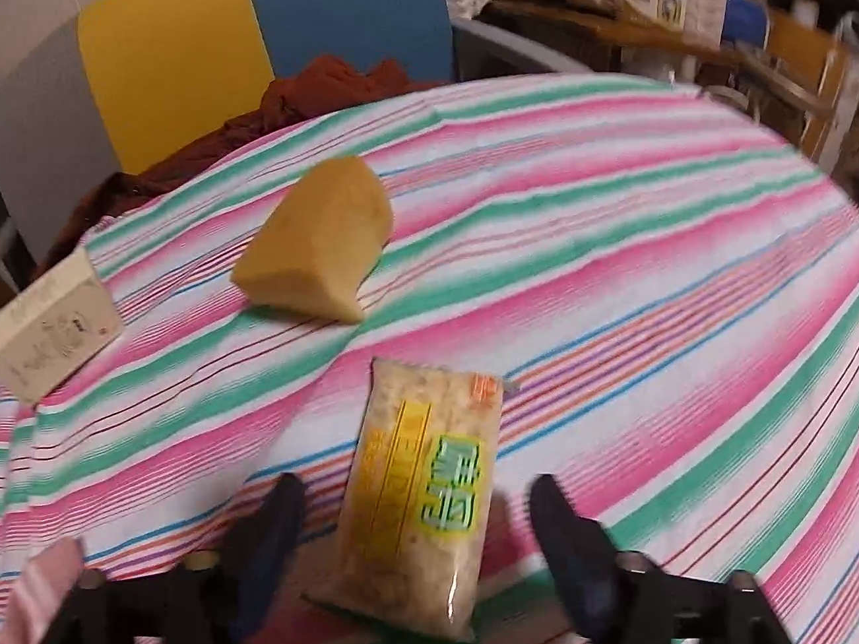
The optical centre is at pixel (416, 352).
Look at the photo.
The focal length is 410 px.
1. Determine the vector, in m, from the camera's origin to the yellow-green snack packet, with components along x right, y down, z forward.
[0.001, 0.042, 0.126]
2. What is the position of the yellow sponge in m, measured from the camera along the axes x right, y down, z forward?
[-0.040, -0.049, 0.158]
